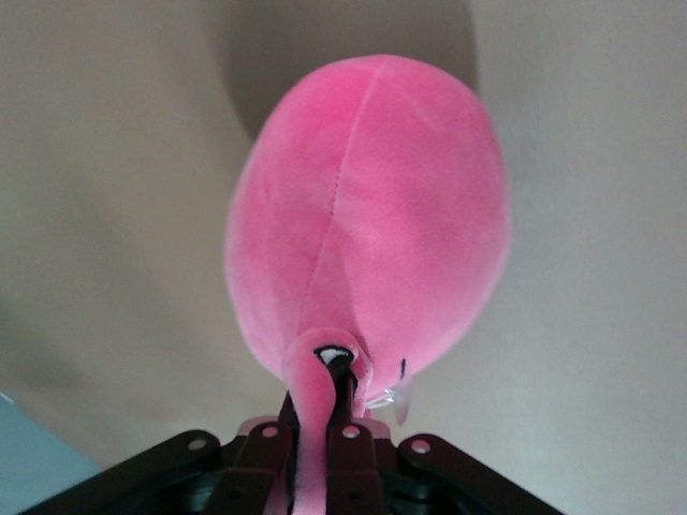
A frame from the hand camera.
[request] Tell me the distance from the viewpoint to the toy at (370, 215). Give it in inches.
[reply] 6.0 inches.
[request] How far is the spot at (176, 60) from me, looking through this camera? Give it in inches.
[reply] 10.4 inches.
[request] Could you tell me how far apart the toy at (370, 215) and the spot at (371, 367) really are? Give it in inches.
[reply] 2.2 inches.
